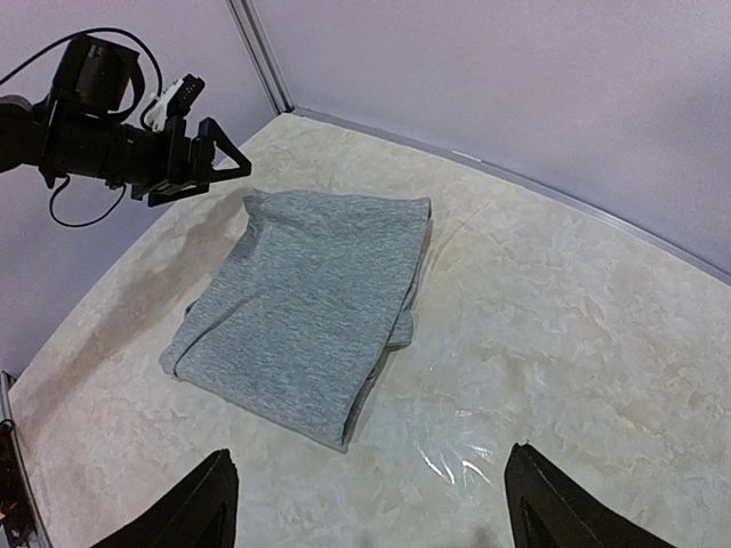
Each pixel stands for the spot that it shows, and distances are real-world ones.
From the point at <167, 148>, how far is the point at <211, 102>? Answer in a sentence.
=> The point at <211, 102> lies at a distance from the point at <167, 148> of about 32.8 centimeters.
depth of the point at <201, 416>
Answer in a sentence.
=> The point at <201, 416> sits 35.0 centimeters from the camera.
Guess how far the point at <96, 176> is from the lens. Answer in a sentence.
=> The distance from the camera to the point at <96, 176> is 29.6 centimeters.
In this picture, how far from the camera is the point at <211, 102>? Answer in a sentence.
=> The point at <211, 102> lies at roughly 59.1 centimeters from the camera.
The point at <265, 319> is how far from the camera? Answer in a sentence.
=> The camera is separated from the point at <265, 319> by 39.1 centimeters.
How far is the point at <648, 153> away from the point at <201, 416>? Answer in a sentence.
=> In the real scene, the point at <648, 153> and the point at <201, 416> are separated by 51.2 centimeters, point to point.
Order the point at <118, 89> and the point at <167, 148> by distance to the camera: which is closest? Answer in a sentence.
=> Depth-wise, of the point at <118, 89> and the point at <167, 148>, the nearer is the point at <118, 89>.
